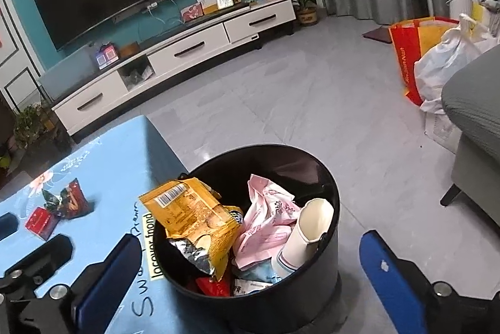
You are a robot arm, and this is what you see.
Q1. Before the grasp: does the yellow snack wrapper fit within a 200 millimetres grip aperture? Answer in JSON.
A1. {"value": true}

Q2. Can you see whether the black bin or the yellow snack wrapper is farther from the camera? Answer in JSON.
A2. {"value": "yellow snack wrapper"}

